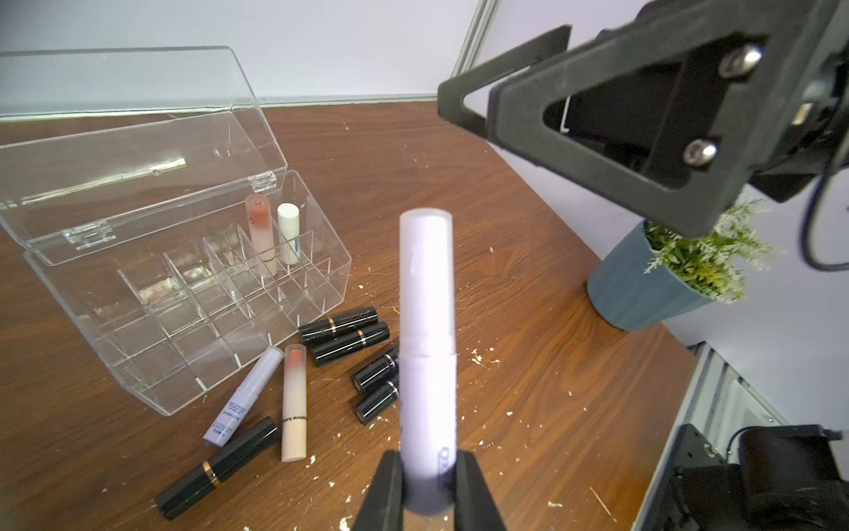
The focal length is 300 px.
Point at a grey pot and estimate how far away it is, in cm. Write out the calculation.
Position in the image: (635, 299)
Edge pixels: (606, 321), (667, 268)
Apparent span = sqrt((667 - 606)^2 + (321 - 268)^2) = 81 px
Physical span: about 11.7 cm
Distance from the camera = focal length * physical span / apparent span = 300 * 11.7 / 81 = 43.3 cm
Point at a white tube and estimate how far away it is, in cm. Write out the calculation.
Position in the image: (429, 349)
Edge pixels: (399, 361), (456, 361)
Apparent span = 456 - 399 = 57 px
Physical span: about 1.7 cm
Distance from the camera = focal length * physical span / apparent span = 300 * 1.7 / 57 = 8.9 cm
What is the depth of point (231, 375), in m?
0.26
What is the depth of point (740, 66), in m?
0.08
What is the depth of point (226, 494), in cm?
22.3
